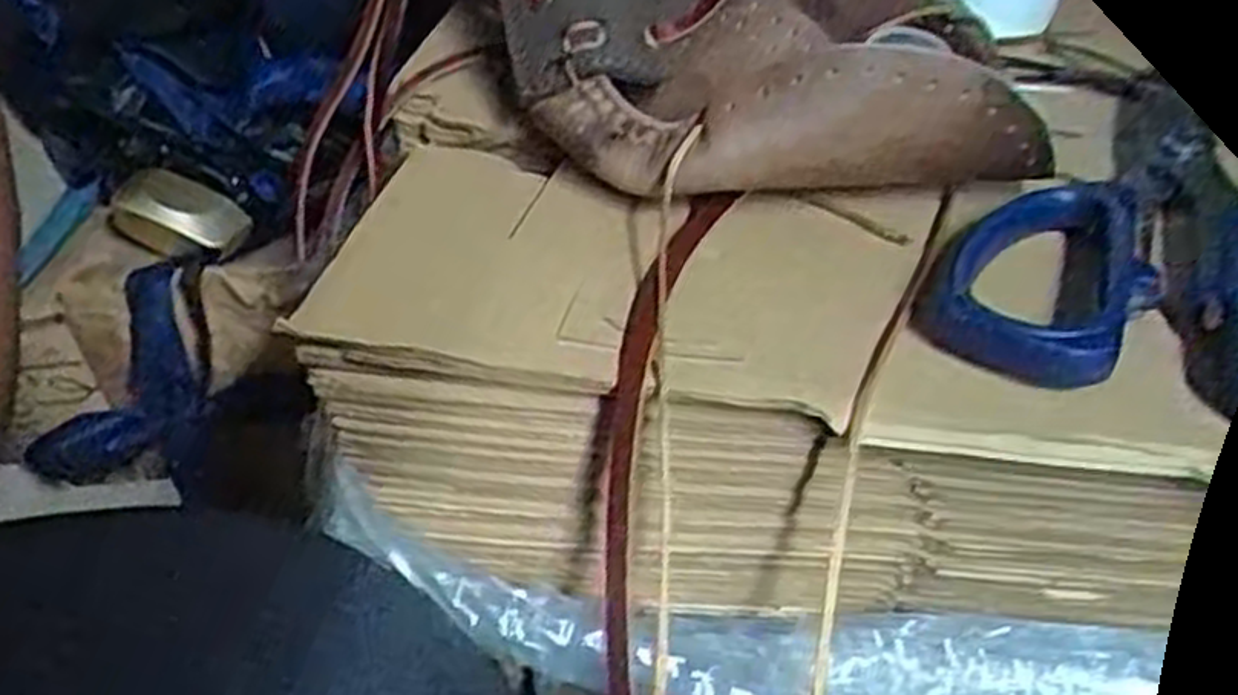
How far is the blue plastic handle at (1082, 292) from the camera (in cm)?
24.4
